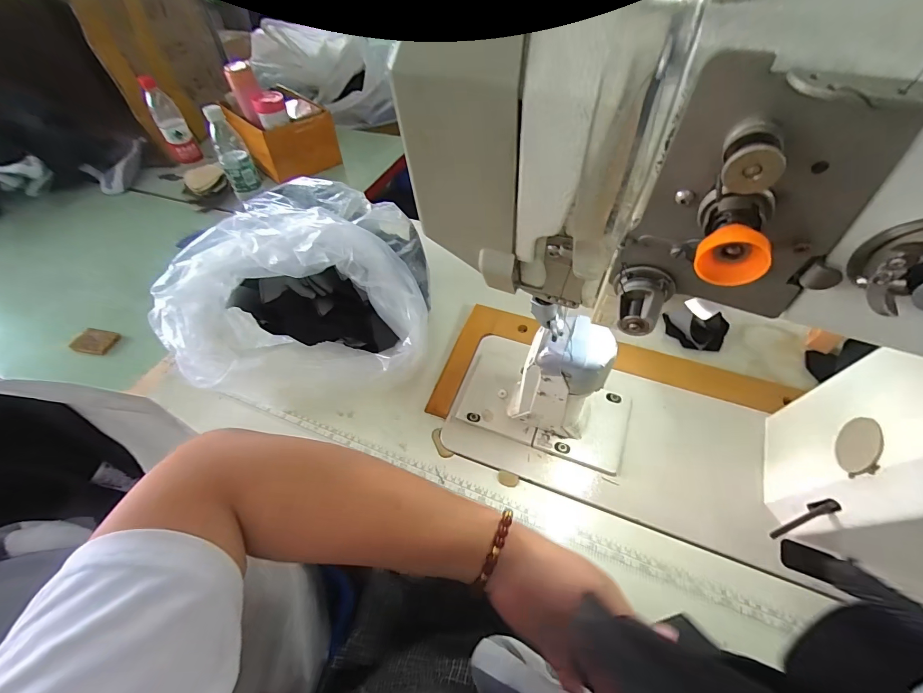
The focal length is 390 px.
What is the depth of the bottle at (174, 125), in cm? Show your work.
Edge pixels: (146, 75), (192, 163)
Actual span ≈ 25.2 cm
Apparent span = sqrt((192 - 146)^2 + (163 - 75)^2) = 99 px
Depth = focal length * actual span / apparent span = 390 * 25.2 / 99 = 99.3 cm
